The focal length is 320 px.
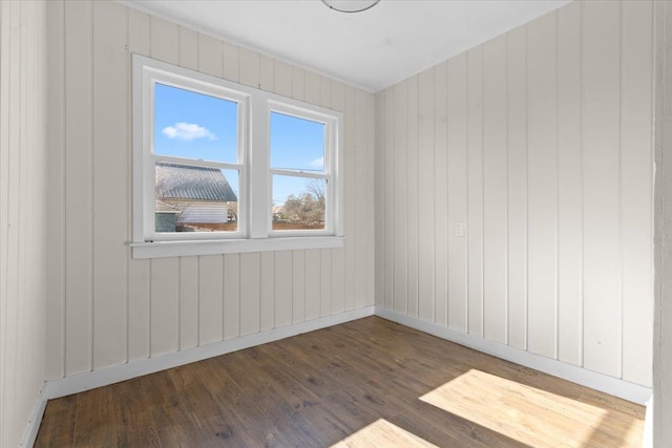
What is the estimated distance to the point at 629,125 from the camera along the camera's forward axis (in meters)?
2.01

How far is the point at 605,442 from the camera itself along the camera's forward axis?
64.4 inches

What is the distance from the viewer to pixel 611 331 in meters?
2.11

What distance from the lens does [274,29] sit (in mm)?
2621

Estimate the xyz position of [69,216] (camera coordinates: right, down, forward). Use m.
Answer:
(-1.75, -0.05, 2.08)

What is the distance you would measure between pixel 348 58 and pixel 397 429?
3.08m

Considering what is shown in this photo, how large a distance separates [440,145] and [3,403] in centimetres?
335

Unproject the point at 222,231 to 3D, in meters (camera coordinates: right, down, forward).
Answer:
(-1.02, 0.07, 2.82)

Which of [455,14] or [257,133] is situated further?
[257,133]

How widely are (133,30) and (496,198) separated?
311 cm

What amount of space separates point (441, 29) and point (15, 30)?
270 centimetres

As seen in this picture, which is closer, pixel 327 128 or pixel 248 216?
pixel 248 216

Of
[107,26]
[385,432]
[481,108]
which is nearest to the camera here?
[385,432]

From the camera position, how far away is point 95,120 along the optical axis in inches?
85.4

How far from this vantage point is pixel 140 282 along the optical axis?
2.34 metres

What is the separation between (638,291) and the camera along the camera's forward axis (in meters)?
2.00

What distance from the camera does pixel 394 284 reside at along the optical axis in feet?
11.9

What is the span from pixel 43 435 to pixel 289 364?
4.80 ft

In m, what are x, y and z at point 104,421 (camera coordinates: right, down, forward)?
(-1.33, 1.13, 1.81)

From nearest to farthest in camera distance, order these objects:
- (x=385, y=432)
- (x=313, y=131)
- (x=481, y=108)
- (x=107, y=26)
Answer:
(x=385, y=432)
(x=107, y=26)
(x=481, y=108)
(x=313, y=131)

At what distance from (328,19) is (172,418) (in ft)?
9.70

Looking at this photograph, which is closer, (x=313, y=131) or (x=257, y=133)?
(x=257, y=133)

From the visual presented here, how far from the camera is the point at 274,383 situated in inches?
88.6
